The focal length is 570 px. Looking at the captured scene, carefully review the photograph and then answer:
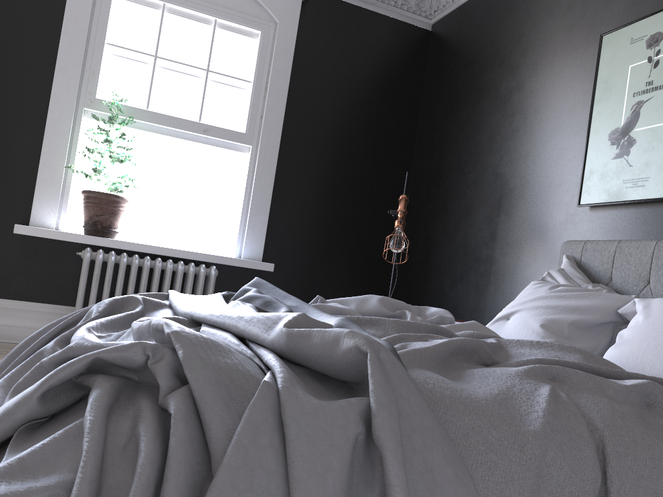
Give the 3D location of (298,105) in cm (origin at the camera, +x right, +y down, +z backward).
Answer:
(-31, -142, -527)

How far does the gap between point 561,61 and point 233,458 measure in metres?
3.88

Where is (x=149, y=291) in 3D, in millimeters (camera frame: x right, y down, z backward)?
(-1473, 256, -4657)

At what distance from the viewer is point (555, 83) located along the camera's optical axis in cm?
393

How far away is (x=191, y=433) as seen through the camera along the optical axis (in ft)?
2.94

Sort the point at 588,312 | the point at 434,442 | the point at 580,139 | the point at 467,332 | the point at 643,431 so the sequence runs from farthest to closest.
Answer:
the point at 580,139 > the point at 588,312 > the point at 467,332 > the point at 643,431 > the point at 434,442

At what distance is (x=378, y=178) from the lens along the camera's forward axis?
558cm

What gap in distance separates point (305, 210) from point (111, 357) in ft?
14.3

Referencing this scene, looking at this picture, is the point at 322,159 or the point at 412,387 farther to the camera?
the point at 322,159

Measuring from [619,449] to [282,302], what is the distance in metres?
1.25

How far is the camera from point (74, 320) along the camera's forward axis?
2.13 metres

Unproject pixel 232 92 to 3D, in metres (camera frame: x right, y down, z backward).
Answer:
(-0.85, -1.45, -4.97)

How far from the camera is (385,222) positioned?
5.62 meters

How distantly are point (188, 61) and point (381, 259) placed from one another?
249 cm

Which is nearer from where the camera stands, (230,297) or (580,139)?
(230,297)

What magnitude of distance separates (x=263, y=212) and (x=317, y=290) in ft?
3.00

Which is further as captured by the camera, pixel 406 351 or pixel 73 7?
pixel 73 7

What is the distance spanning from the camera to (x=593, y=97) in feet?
11.5

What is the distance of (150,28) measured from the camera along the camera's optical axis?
15.4 feet

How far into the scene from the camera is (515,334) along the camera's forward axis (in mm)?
2730

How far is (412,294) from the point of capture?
17.4 feet

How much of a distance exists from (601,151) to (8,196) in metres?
4.23

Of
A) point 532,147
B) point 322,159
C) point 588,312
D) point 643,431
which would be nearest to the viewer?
point 643,431
